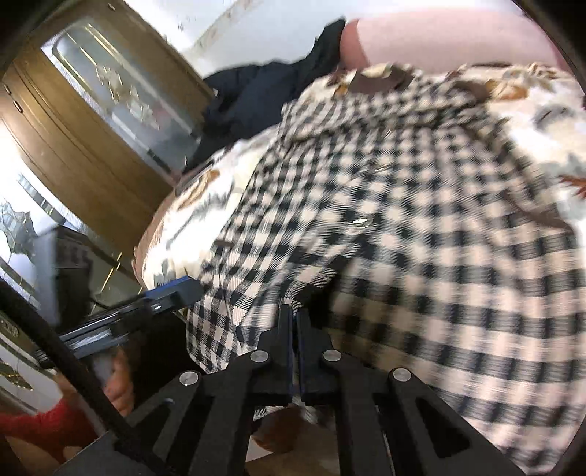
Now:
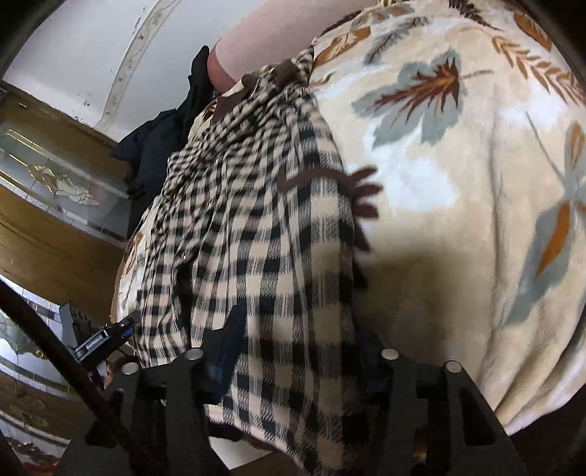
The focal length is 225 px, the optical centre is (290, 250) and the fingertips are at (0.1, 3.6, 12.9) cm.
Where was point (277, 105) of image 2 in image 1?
[470, 119]
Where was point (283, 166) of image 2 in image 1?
[508, 190]
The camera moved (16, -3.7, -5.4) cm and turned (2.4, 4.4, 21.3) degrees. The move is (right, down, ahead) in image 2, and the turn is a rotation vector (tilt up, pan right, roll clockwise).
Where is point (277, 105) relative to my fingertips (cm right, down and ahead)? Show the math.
In image 1: (470, 119)
Lens distortion: too large to triangulate
Depth ≈ 25.6 cm
Right of the camera ≈ -1.7 cm
Down from the camera ≈ -19.5 cm
Offset = (right, down, depth) - fingertips = (-1.7, -19.5, 25.6) - (0.1, 3.6, 12.9) = (-1.8, -23.1, 12.7) cm
If I closed now, would that point be between the fingertips? no
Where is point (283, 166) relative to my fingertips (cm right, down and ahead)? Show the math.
In image 1: (508, 190)
Lens distortion: too large to triangulate
Depth ≈ 19.0 cm
Right of the camera ≈ -0.6 cm
Down from the camera ≈ -7.5 cm
Offset = (right, down, depth) - fingertips = (-0.6, -7.5, 19.0) - (0.1, 3.6, 12.9) = (-0.7, -11.1, 6.1) cm
If I closed now, would that point be between the fingertips? no
